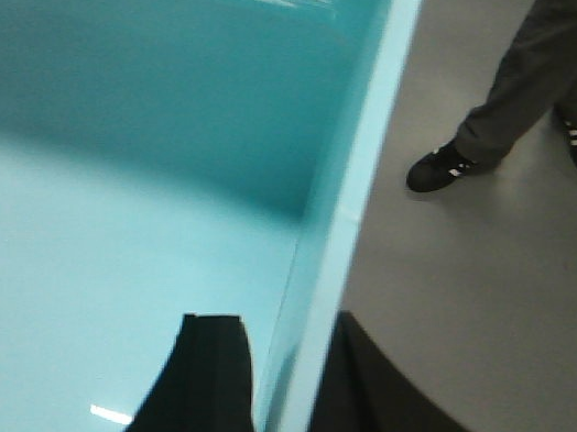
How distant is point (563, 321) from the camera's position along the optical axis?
126.6 cm

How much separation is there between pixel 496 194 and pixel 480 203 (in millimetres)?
49

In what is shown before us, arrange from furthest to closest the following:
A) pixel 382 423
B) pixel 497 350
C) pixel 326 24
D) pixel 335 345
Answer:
pixel 497 350 > pixel 326 24 > pixel 335 345 > pixel 382 423

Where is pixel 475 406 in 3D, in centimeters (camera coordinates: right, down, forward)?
(40.0, 41.0, 121.0)

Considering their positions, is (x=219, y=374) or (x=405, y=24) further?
(x=405, y=24)

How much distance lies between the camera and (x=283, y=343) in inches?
4.91

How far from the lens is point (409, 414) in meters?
0.078

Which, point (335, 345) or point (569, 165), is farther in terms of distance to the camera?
point (569, 165)

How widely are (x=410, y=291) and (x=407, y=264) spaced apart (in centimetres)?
6.6

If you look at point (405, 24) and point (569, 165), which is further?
point (569, 165)

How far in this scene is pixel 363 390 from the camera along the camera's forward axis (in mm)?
84

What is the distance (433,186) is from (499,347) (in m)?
0.400

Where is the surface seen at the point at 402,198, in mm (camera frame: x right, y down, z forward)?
(284, -44, 1377)

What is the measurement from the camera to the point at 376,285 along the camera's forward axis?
1.281m

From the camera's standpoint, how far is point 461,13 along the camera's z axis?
5.132 ft

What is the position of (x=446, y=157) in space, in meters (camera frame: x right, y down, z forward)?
(0.383, -0.142, 1.344)

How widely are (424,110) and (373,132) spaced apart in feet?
4.709

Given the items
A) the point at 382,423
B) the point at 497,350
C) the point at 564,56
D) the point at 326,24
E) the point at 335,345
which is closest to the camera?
the point at 382,423

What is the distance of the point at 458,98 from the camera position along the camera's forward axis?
1.487 meters

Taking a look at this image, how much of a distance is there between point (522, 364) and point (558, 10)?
73.4 centimetres

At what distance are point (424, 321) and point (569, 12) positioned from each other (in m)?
0.681

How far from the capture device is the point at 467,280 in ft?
4.220

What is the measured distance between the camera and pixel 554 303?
1.276 metres
